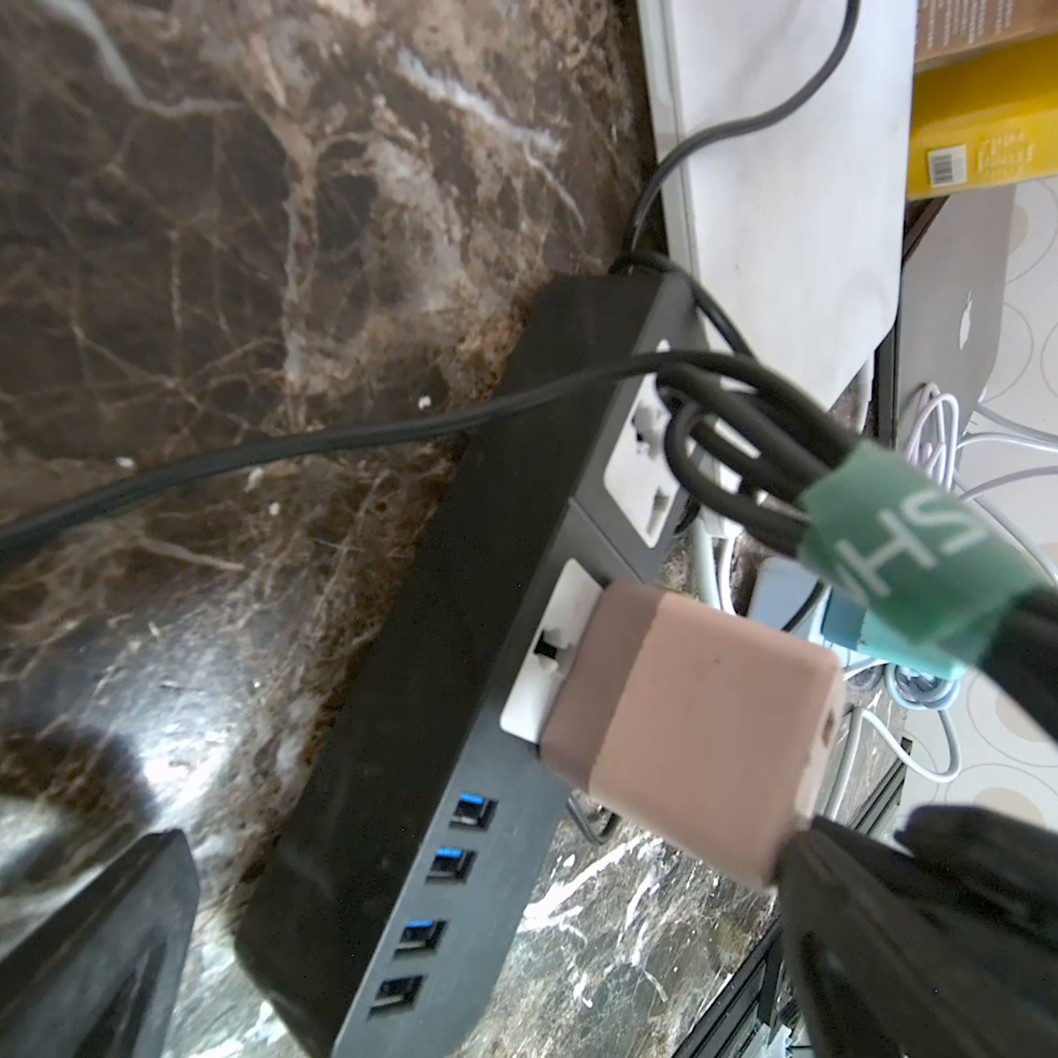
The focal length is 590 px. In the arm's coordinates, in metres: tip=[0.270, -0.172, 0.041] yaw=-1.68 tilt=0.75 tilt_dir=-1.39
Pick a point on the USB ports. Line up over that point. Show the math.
USB ports: pixel (448, 861)
Going straight down, the gripper lands at: (412, 802)
Error right in the image ≈ 0.007 m
Error up in the image ≈ -0.015 m
Image right, in the arm's axes = (cos(yaw), sin(yaw)) = (cos(-1.68), sin(-1.68)) = (-0.109, -0.994)
Image up, in the arm's axes = (-sin(yaw), cos(yaw)) = (0.994, -0.109)
Move = error right × image right + error up × image up = 0.007 × (-0.109, -0.994) + (-0.015) × (0.994, -0.109) = (-0.016, -0.005) m
New position = tip + move = (0.270, -0.172) + (-0.016, -0.005) = (0.254, -0.177) m
Length of the move = √((-0.016)² + (-0.005)²) = 0.017 m
Lined up to begin with (within 0.02 m)? 0.017 < 0.02, so yes
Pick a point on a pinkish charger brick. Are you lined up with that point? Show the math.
Pinkish charger brick: pixel (694, 723)
Going straight down, the gripper lands at: (412, 802)
Error right in the image ≈ 0.041 m
Error up in the image ≈ 0.013 m
Image right, in the arm's axes = (cos(yaw), sin(yaw)) = (cos(-1.68), sin(-1.68)) = (-0.109, -0.994)
Image up, in the arm's axes = (-sin(yaw), cos(yaw)) = (0.994, -0.109)
Move = error right × image right + error up × image up = 0.041 × (-0.109, -0.994) + 0.013 × (0.994, -0.109) = (0.008, -0.042) m
New position = tip + move = (0.270, -0.172) + (0.008, -0.042) = (0.278, -0.214) m
Length of the move = √(0.008² + (-0.042)²) = 0.043 m
Lined up (within 0.02 m)? 0.043 ≥ 0.02, so no
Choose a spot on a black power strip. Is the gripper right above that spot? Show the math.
Black power strip: pixel (465, 593)
Going straight down, the gripper lands at: (412, 802)
Error right in the image ≈ 0.021 m
Error up in the image ≈ 0.030 m
Image right, in the arm's axes = (cos(yaw), sin(yaw)) = (cos(-1.68), sin(-1.68)) = (-0.109, -0.994)
Image up, in the arm's axes = (-sin(yaw), cos(yaw)) = (0.994, -0.109)
Move = error right × image right + error up × image up = 0.021 × (-0.109, -0.994) + 0.030 × (0.994, -0.109) = (0.028, -0.024) m
New position = tip + move = (0.270, -0.172) + (0.028, -0.024) = (0.298, -0.196) m
Length of the move = √(0.028² + (-0.024)²) = 0.037 m
Lined up (within 0.02 m)? 0.037 ≥ 0.02, so no
